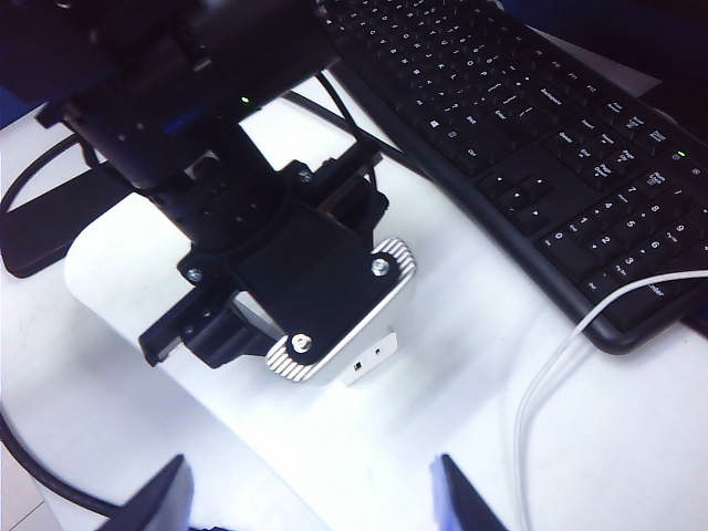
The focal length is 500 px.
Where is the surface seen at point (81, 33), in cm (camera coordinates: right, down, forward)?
(-9.1, -7.5, 16.4)

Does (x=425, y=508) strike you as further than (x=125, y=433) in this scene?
No

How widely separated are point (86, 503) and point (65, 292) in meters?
0.189

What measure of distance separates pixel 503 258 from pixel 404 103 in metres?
0.160

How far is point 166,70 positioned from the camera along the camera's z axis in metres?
0.185

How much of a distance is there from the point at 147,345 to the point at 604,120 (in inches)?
13.20

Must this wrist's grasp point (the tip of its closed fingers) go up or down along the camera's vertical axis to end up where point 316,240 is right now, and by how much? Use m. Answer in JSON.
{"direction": "up", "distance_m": 0.048}

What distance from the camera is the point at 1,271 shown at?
1.562ft

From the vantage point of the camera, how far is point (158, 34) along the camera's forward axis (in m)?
0.180

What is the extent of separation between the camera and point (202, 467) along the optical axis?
0.355 m

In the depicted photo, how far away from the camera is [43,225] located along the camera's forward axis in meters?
0.484

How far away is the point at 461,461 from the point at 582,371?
9.4 cm

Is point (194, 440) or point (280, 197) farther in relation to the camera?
point (194, 440)

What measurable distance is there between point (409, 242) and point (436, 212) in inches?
1.33

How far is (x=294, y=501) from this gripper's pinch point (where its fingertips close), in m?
0.265

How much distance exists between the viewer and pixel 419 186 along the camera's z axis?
1.330 ft

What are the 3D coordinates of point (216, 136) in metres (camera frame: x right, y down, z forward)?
(-0.061, -0.054, 0.214)

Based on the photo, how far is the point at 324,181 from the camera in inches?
10.76

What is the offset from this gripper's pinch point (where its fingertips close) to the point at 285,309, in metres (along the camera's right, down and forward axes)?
(-0.024, -0.017, 0.125)

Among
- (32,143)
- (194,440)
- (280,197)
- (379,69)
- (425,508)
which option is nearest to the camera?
(280,197)

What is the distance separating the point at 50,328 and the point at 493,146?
0.396 metres

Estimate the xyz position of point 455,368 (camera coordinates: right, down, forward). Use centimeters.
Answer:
(6.1, 6.7, 32.3)

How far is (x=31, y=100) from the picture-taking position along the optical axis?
0.175 m

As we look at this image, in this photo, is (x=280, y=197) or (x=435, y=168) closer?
(x=280, y=197)

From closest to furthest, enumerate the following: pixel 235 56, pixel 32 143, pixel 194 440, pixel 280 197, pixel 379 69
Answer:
pixel 235 56, pixel 280 197, pixel 194 440, pixel 379 69, pixel 32 143

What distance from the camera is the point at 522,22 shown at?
44.9 centimetres

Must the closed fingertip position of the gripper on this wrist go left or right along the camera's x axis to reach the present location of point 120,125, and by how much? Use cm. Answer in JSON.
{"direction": "left", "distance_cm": 8.3}
